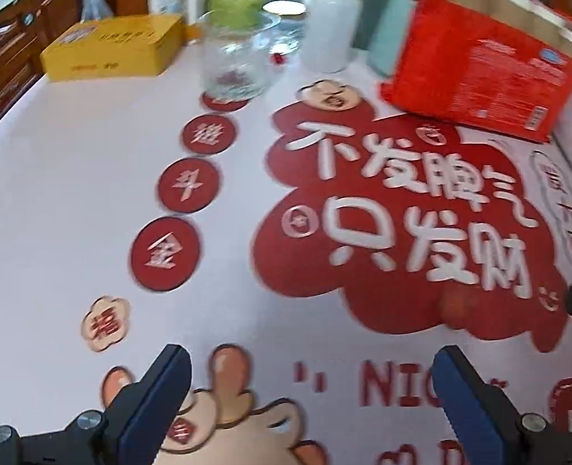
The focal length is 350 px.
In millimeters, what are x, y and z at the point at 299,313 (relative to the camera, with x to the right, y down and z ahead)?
(9, 55, 231)

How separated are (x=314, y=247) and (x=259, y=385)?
0.366ft

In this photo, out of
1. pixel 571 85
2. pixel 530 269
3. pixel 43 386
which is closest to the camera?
pixel 43 386

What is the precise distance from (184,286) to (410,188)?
22.1cm

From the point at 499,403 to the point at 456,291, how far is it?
0.20 meters

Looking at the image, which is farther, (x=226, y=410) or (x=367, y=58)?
(x=367, y=58)

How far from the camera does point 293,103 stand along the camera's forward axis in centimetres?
36.7

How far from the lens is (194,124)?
329 mm

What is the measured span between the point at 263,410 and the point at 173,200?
175mm

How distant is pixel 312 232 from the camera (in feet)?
0.89

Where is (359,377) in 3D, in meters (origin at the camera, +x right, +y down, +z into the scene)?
(0.048, 0.094, 0.209)

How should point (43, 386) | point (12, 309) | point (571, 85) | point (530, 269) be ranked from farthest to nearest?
point (571, 85)
point (530, 269)
point (12, 309)
point (43, 386)

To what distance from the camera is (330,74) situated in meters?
0.42

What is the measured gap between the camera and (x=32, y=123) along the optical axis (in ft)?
1.04

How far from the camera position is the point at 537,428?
5.9cm

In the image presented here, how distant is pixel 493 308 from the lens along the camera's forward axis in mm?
250

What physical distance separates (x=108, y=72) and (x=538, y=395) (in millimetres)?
572

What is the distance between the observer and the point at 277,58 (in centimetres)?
41.5

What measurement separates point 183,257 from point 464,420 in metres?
0.21

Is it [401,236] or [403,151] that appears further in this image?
[403,151]

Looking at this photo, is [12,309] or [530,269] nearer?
[12,309]

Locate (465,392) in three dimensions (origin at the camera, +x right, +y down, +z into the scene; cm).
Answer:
(5.1, 4.5, 8.2)

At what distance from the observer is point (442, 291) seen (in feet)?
0.83
